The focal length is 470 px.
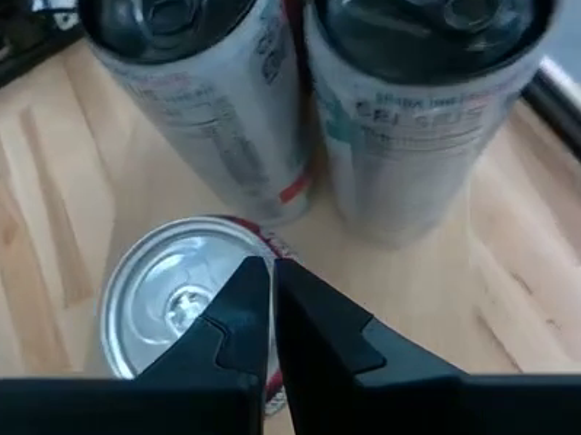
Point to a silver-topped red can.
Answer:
(178,300)

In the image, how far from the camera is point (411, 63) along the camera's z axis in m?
0.105

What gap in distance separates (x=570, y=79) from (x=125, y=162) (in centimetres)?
39.7

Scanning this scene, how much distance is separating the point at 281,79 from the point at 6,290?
0.411m

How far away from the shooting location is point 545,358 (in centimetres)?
36.1

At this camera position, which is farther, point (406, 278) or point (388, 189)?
point (406, 278)

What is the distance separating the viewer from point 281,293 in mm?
91

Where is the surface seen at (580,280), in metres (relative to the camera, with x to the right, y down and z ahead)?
(0.209, 0.045, 0.372)

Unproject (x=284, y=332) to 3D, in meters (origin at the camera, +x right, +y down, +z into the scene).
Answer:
(-0.001, 0.022, 0.091)

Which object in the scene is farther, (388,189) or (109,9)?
(388,189)

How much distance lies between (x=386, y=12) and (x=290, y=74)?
0.049 m

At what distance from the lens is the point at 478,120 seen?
0.117 metres

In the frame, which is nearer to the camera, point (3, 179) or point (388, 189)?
point (388, 189)

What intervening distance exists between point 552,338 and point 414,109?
12.58 inches

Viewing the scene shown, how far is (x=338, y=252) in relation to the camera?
0.253m

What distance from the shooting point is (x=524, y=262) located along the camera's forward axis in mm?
381

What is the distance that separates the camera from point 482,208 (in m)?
0.397

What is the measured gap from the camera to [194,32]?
11.8cm
